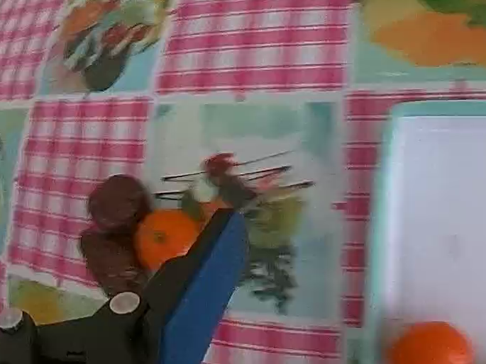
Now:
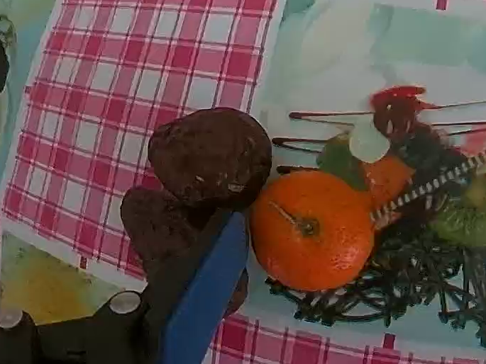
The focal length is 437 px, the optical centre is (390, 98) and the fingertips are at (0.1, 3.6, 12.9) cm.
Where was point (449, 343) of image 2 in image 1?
[261, 311]
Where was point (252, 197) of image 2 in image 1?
[138, 226]
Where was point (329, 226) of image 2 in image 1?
[170, 235]
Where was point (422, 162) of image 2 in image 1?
[234, 199]
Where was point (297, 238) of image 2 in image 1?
[155, 243]
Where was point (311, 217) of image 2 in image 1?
[161, 231]
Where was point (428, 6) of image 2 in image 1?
[234, 101]
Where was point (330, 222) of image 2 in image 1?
[171, 233]
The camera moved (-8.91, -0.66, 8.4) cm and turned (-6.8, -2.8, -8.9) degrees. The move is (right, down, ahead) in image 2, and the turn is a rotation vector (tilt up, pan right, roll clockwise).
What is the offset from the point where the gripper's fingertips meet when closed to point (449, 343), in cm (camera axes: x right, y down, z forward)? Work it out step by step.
Match in image 1: (261, 311)
Lens distortion: too large to triangulate
Depth by eye ≈ 12.5 cm
Right of the camera ≈ 1.9 cm
Down from the camera ≈ 8.0 cm
Offset = (right, down, depth) − fingertips = (1.9, 8.0, 12.5) − (0.1, 3.6, 12.9) = (1.8, 4.4, -0.4) cm
Between the fingers? no
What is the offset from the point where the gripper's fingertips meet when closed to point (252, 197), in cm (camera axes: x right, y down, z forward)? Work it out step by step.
Match in image 1: (138, 226)
Lens distortion: too large to triangulate
Depth by eye ≈ 12.3 cm
Right of the camera ≈ -4.1 cm
Down from the camera ≈ 2.9 cm
Offset = (right, down, depth) − fingertips = (-4.1, 2.9, 12.3) − (0.1, 3.6, 12.9) = (-4.2, -0.7, -0.6) cm
Between the fingers? maybe
